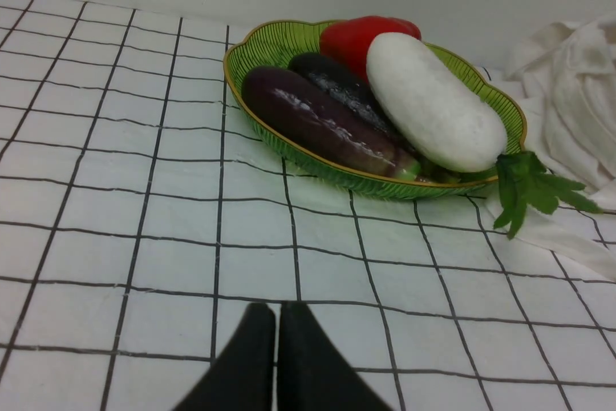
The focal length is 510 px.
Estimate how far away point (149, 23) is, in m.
0.513
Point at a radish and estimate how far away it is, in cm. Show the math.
Position in the image: (449, 124)
Edge pixels: (367, 55), (547, 214)
Span in the image = √((547 − 367)² + (214 − 55)²) = 240 px
Actual span ≈ 17.1 cm
Distance = focal length × actual span ÷ span in the image = 510 × 17.1 ÷ 240 = 36.3 cm
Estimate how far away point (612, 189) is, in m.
0.417
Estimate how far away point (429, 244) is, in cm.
35.0
